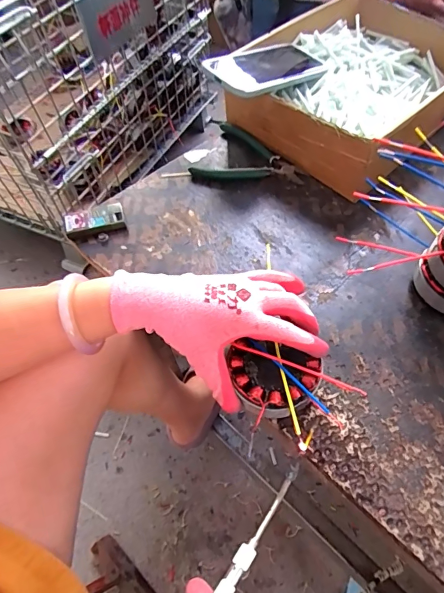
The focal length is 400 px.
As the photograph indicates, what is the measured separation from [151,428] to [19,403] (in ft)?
1.969

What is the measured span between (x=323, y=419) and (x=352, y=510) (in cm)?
56.6

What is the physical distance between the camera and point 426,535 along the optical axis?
299 mm

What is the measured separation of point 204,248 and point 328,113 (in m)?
0.237

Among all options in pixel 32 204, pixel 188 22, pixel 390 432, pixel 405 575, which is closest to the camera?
pixel 390 432

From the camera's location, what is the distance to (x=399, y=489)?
12.61 inches

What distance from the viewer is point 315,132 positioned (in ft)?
1.598

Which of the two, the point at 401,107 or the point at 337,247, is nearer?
the point at 337,247

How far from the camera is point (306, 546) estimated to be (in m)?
0.762

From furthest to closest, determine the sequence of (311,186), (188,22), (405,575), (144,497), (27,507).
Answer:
(188,22) > (144,497) > (405,575) > (311,186) > (27,507)

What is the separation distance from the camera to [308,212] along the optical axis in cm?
50.5

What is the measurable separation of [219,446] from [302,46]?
2.531ft

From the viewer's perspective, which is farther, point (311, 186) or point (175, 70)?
point (175, 70)

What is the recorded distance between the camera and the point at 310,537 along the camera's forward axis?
0.767 meters

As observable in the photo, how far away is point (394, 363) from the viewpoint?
38.7 centimetres

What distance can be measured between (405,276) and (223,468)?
620 mm

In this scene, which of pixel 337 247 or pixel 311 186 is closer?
pixel 337 247

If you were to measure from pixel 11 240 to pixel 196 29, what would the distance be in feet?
2.874

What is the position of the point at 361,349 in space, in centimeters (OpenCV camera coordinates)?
(14.5, 5.6, 39.7)

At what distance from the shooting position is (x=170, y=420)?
66.3 centimetres

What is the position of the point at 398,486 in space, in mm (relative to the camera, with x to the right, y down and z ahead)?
(153, 165, 322)

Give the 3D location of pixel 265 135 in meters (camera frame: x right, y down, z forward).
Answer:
(0.064, -0.221, 0.566)

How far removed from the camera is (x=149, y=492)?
2.799ft
